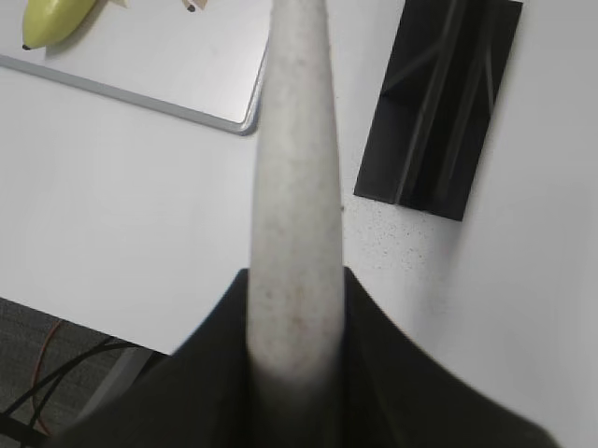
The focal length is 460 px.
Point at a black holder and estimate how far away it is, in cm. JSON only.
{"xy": [451, 49], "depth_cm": 20.9}
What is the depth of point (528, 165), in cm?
31.9
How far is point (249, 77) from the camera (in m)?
0.349
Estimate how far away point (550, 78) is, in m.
0.317
